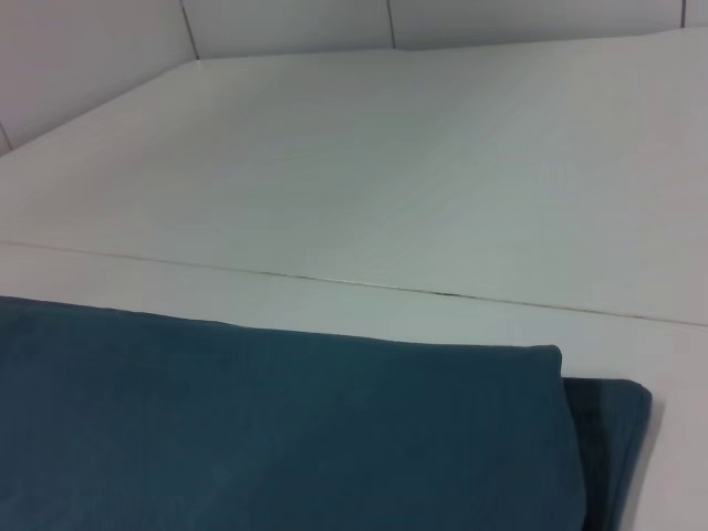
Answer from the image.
**If you measured straight from the shirt at x=278, y=433 to the spot at x=376, y=447 with a ruler, what would you get?
1: 4.8 inches
2: 1.0 inches
3: 2.2 inches
4: 10.4 inches**
3: 2.2 inches

**Distance of the shirt at x=278, y=433 from the lens?
1: 23.5 inches
2: 14.1 inches**
2: 14.1 inches

**How far is the spot at x=216, y=430 from the spot at x=288, y=107?
1: 23.3 inches
2: 11.0 inches**
1: 23.3 inches

